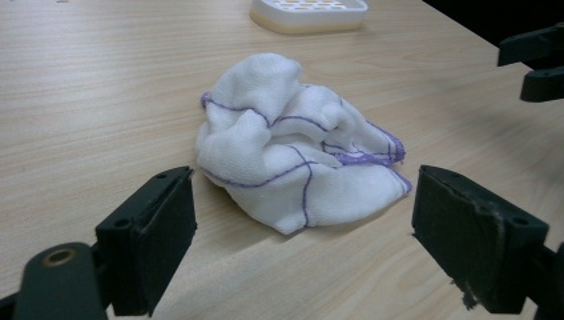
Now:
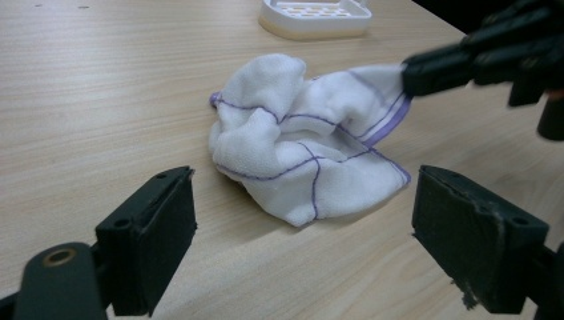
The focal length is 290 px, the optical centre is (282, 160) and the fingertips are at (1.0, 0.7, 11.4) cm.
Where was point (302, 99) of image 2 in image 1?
[296, 101]
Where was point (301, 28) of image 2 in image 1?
[294, 22]
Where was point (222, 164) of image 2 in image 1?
[207, 169]
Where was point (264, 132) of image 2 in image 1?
[252, 136]
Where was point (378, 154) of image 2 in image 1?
[376, 160]
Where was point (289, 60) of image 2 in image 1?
[284, 61]
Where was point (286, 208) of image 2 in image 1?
[275, 216]
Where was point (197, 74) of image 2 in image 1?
[185, 71]
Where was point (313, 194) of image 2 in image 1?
[303, 200]
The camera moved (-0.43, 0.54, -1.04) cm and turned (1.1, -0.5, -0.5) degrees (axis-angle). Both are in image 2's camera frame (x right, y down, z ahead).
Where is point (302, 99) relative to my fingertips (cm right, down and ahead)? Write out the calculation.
Match in image 1: (296, 101)
Lens distortion: small
Without the rotation = (296, 101) rotated by (-1.1, 0.5, 0.5) degrees = (299, 107)
Shift in y = 107 − 99 = 8 px, too small to triangulate
Depth ≈ 17.1 cm
Right of the camera = (x − centre x) × depth ÷ focal length = (302 − 282) × 17.1 ÷ 290 = 1.2 cm
Down from the camera = (y − centre y) × depth ÷ focal length = (99 − 160) × 17.1 ÷ 290 = -3.6 cm
From the fingertips = (right, down, depth) − fingertips = (1.2, -3.6, 17.1) − (1.0, 0.7, 11.4) = (0.2, -4.3, 5.7) cm
Would the fingertips close on that exact spot? no
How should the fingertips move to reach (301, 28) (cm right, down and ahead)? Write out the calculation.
Match in image 1: (294, 22)
Lens distortion: small
Without the rotation = (294, 22) rotated by (-1.1, 0.5, 0.5) degrees = (298, 29)
Shift in x = 298 − 301 = -3 px, too small to triangulate
Depth ≈ 32.4 cm
Right of the camera = (x − centre x) × depth ÷ focal length = (301 − 282) × 32.4 ÷ 290 = 2.1 cm
Down from the camera = (y − centre y) × depth ÷ focal length = (28 − 160) × 32.4 ÷ 290 = -14.7 cm
From the fingertips = (right, down, depth) − fingertips = (2.1, -14.7, 32.4) − (1.0, 0.7, 11.4) = (1.1, -15.4, 21.0) cm
Would the fingertips close on that exact spot? no
